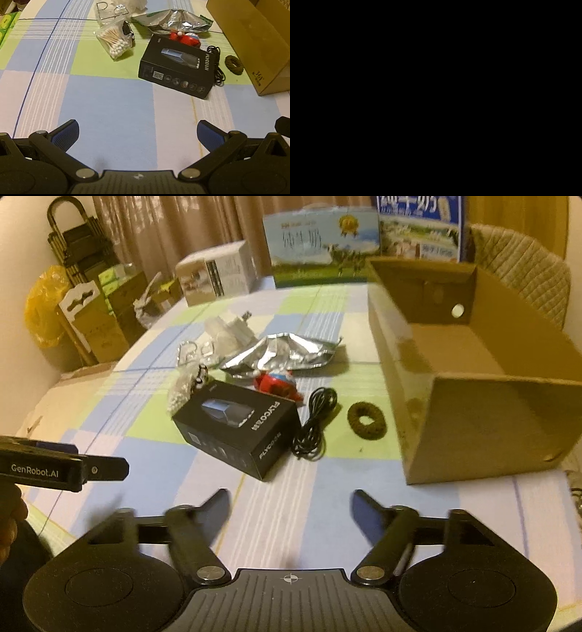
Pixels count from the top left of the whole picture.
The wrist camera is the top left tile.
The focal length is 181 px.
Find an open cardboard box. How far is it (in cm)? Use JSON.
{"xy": [261, 30], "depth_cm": 30.0}
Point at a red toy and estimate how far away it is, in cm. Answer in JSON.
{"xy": [188, 39], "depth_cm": 34.6}
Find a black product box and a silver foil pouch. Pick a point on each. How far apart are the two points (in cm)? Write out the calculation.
Black product box: at (179, 69), depth ≈ 28.4 cm
Silver foil pouch: at (174, 22), depth ≈ 39.6 cm
Gap in the image plane ≈ 11.5 cm
Depth gap = 39.6 − 28.4 = 11.2 cm
Distance = √(gap in the image plane² + depth gap²) = √(11.5² + 11.2²) = 16.1 cm
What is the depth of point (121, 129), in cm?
25.8
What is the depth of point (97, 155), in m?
0.23
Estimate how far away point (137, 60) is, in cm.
34.6
